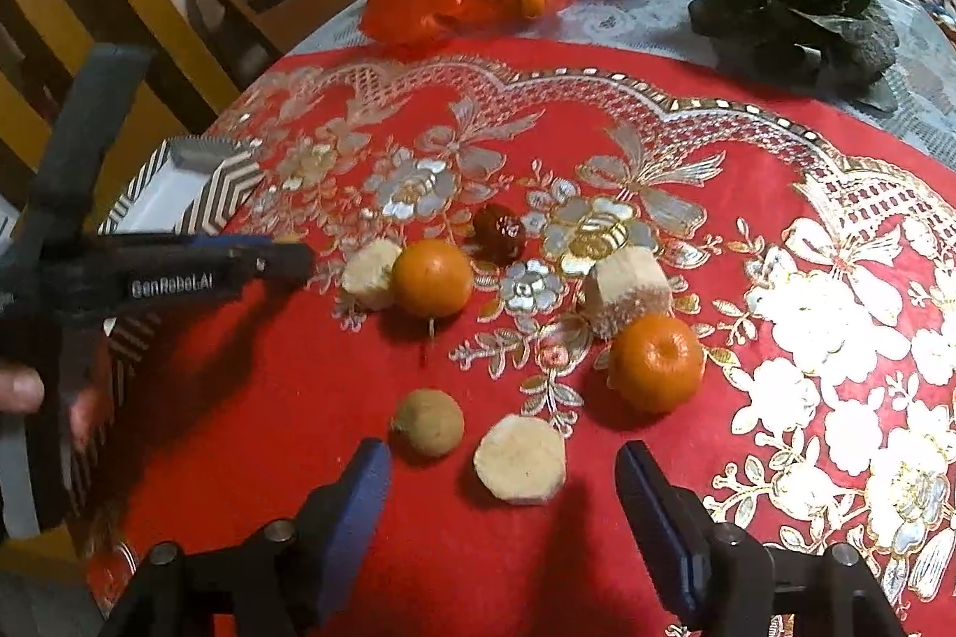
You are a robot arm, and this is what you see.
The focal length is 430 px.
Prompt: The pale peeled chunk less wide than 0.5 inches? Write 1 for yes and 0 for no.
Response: 0

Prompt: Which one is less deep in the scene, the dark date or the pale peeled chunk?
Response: The pale peeled chunk, it seems.

